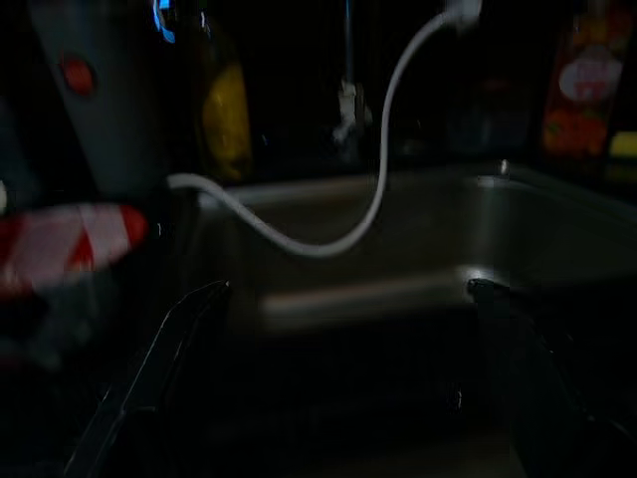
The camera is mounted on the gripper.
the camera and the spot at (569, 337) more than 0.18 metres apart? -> No
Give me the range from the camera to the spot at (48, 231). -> 30.1 centimetres
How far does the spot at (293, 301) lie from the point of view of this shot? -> 66.0 centimetres
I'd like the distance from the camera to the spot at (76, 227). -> 30.7 centimetres
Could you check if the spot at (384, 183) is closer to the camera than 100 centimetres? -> Yes
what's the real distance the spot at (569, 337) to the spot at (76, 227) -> 32.9 centimetres
